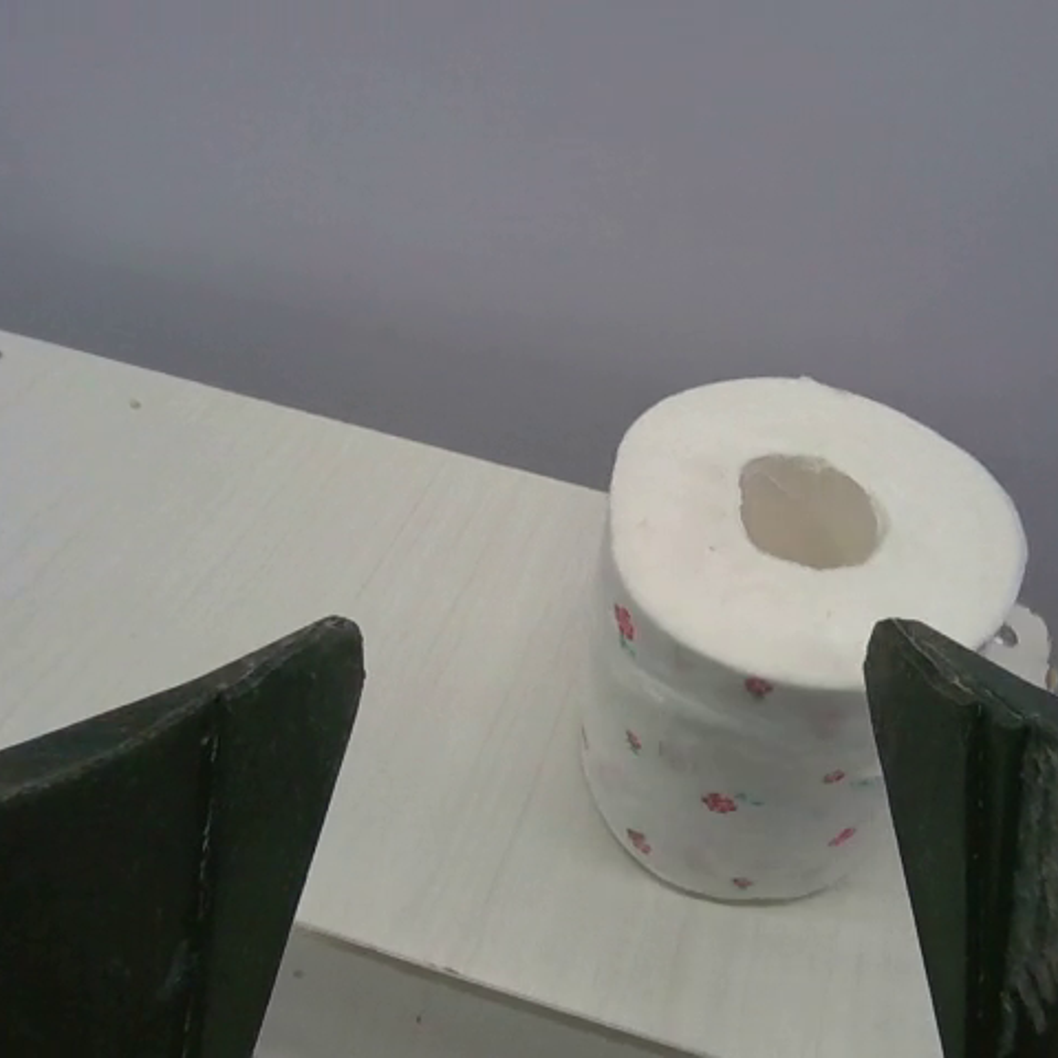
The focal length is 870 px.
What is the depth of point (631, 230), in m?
0.357
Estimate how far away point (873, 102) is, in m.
0.310
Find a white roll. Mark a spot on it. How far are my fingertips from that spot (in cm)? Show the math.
Where the fingertips would meet: pixel (613, 635), depth ≈ 14.9 cm
White roll: pixel (787, 512), depth ≈ 22.9 cm
Ahead = object depth - fingertip depth = 22.9 - 14.9 = 8.0 cm
Right of the fingertips ≈ 4.2 cm
Down from the fingertips ≈ -2.3 cm
Total distance = √(ahead² + right² + down²) = √(8.0² + 4.2² + (-2.3)²) = 9.3 cm
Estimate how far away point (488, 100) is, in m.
0.333
